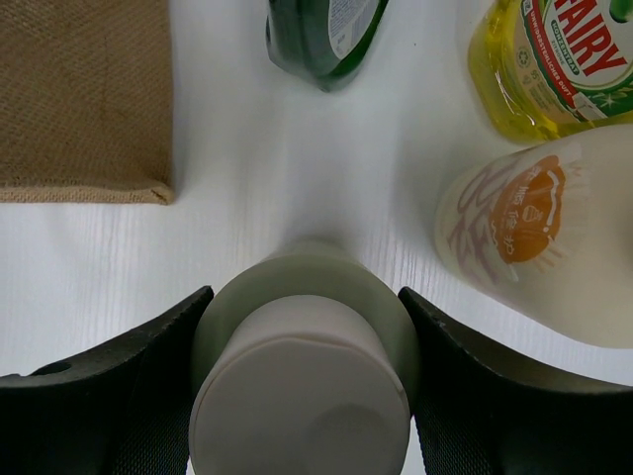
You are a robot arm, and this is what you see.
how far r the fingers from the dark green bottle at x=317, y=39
107 mm.
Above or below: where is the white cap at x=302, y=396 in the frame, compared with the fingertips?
Below.
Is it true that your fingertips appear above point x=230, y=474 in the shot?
Yes.
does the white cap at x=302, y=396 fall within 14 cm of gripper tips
Yes.
